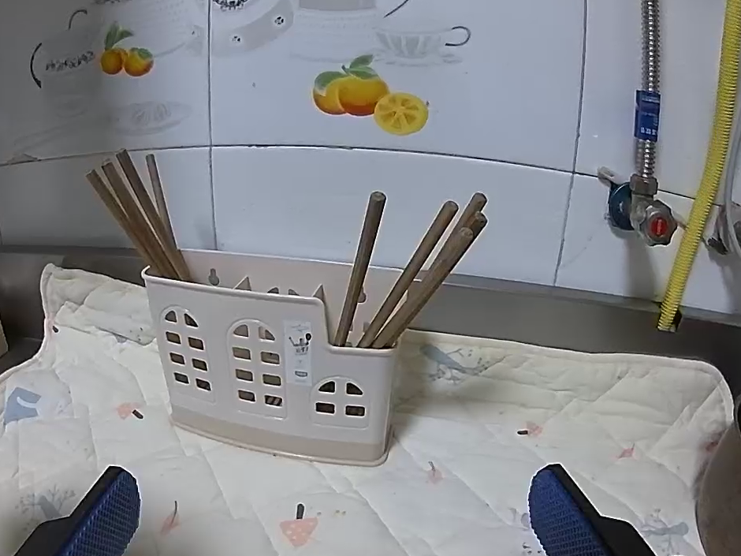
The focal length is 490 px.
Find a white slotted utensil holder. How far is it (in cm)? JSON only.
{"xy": [255, 372], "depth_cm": 35.4}
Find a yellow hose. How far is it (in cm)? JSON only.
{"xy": [719, 124], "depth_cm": 28.2}
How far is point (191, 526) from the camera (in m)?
0.316
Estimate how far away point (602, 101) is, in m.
0.331
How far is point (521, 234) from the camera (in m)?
0.406
